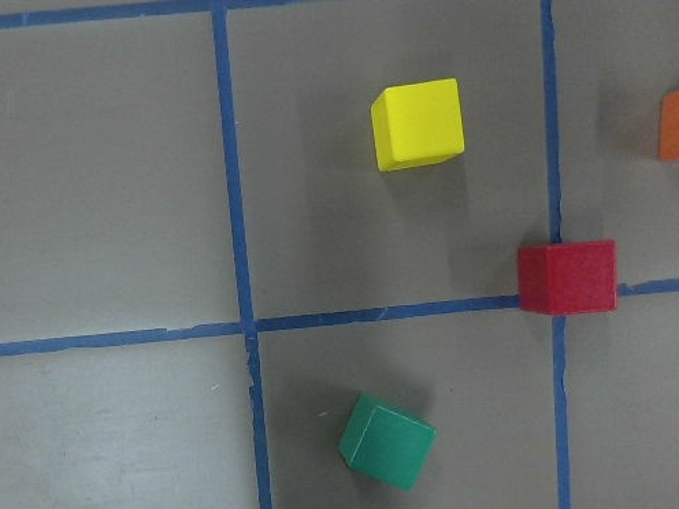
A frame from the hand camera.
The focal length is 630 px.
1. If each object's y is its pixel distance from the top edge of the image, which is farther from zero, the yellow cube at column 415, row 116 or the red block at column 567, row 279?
The red block.
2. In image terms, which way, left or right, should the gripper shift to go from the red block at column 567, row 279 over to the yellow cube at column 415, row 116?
Left.
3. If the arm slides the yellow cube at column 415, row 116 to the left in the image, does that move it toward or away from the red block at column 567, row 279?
Away from.
